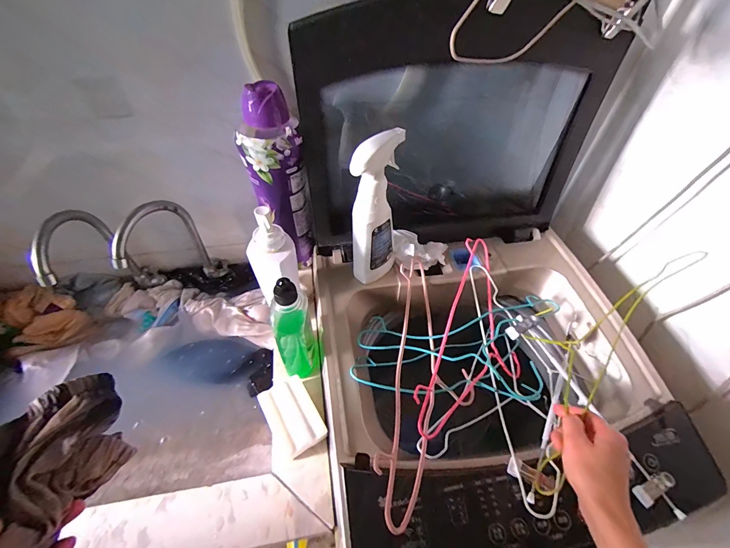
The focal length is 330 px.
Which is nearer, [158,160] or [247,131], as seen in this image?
[247,131]

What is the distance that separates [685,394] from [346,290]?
0.64 metres

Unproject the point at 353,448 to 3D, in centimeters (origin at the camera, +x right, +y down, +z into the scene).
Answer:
(-1.6, 24.4, 45.8)

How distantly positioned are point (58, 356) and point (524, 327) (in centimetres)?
88.0

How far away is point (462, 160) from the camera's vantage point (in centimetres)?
70.8

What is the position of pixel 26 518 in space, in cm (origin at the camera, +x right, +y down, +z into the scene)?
(-24.8, 18.0, 24.1)

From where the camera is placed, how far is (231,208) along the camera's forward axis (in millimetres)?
1013

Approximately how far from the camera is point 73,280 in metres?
0.72

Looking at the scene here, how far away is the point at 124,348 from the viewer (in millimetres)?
664

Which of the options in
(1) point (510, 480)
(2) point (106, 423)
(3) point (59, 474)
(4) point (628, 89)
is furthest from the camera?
(4) point (628, 89)

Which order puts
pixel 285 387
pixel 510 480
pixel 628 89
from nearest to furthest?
pixel 510 480
pixel 285 387
pixel 628 89

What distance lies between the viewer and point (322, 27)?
0.41 m

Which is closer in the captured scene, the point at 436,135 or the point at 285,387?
the point at 285,387

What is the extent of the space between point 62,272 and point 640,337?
1189 millimetres

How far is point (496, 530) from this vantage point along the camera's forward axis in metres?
0.40

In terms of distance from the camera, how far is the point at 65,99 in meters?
0.56

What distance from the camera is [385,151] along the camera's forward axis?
45.5cm

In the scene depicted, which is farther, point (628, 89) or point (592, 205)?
point (592, 205)

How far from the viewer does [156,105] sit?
26.45 inches

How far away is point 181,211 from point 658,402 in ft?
2.85

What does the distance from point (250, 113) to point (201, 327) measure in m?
0.44

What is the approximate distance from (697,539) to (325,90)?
1.04m

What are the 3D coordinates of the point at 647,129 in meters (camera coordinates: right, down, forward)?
(0.548, -0.281, 0.637)
